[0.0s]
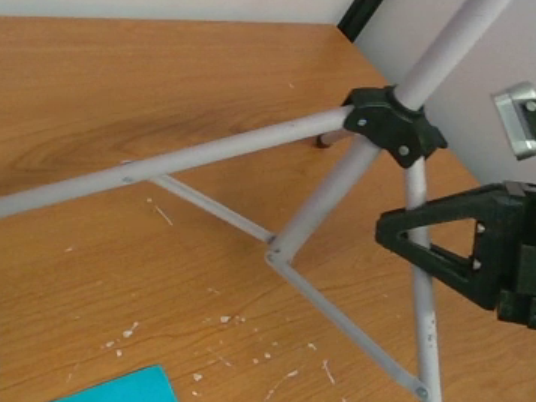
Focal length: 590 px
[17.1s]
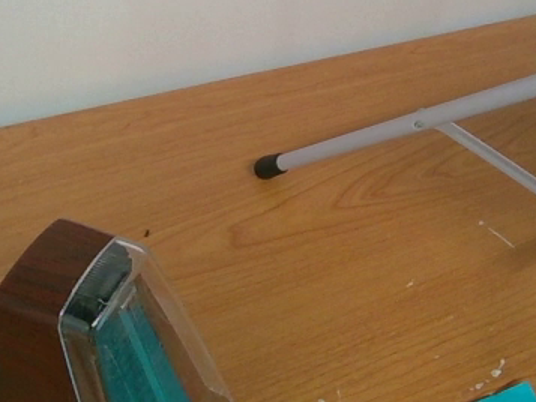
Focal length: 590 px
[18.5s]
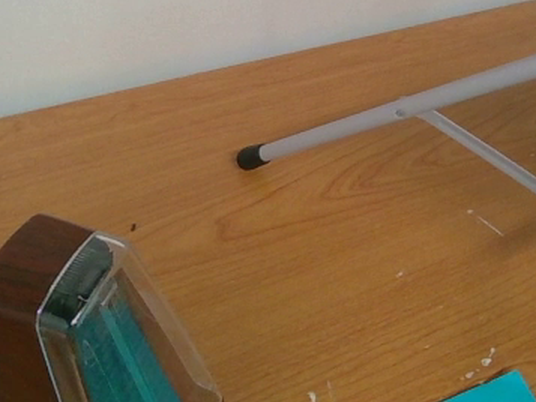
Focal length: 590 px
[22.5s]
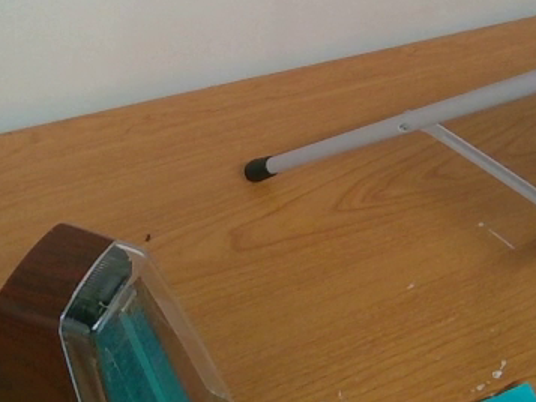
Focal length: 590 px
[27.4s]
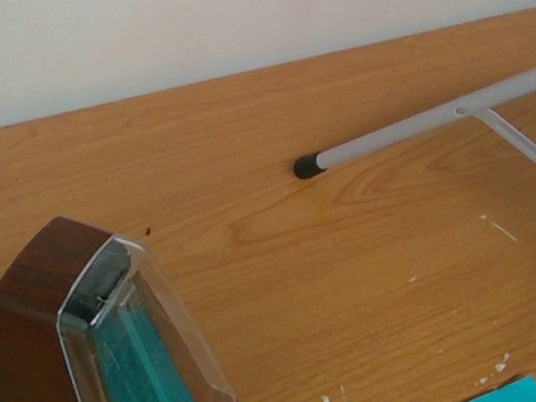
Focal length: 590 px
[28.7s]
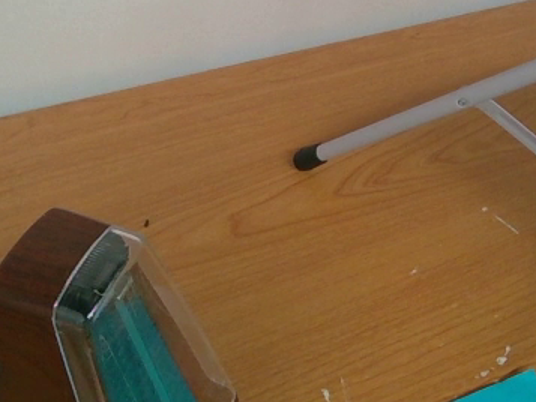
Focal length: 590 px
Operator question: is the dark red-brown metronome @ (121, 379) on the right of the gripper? no
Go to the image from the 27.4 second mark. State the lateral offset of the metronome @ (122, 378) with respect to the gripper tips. 46 millimetres left
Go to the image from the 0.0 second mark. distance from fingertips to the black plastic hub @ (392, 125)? 270 millimetres
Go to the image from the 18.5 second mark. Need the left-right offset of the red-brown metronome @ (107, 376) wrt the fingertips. 50 millimetres left
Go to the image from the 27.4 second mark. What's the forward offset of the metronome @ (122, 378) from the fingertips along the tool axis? 67 millimetres
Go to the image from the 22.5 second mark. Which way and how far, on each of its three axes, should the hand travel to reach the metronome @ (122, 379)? 47 millimetres left; 80 millimetres down; 69 millimetres forward
